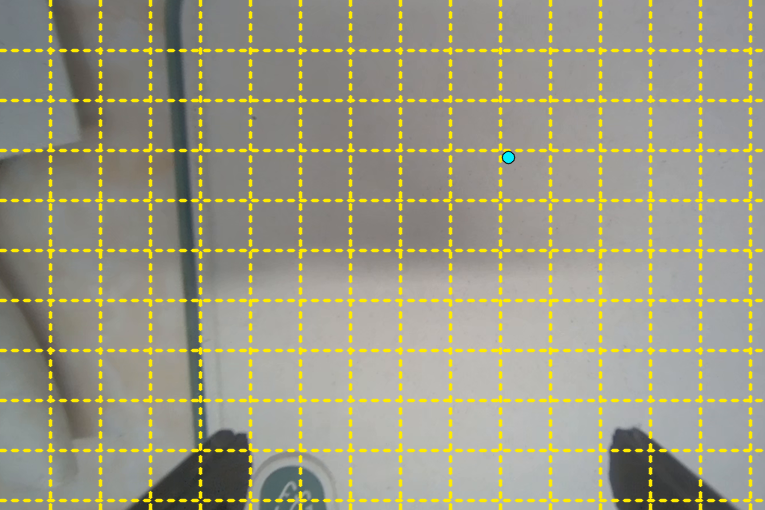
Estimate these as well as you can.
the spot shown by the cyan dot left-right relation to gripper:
right
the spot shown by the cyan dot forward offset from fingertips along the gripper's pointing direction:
0.080 m
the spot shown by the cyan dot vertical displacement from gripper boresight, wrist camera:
up by 0.037 m
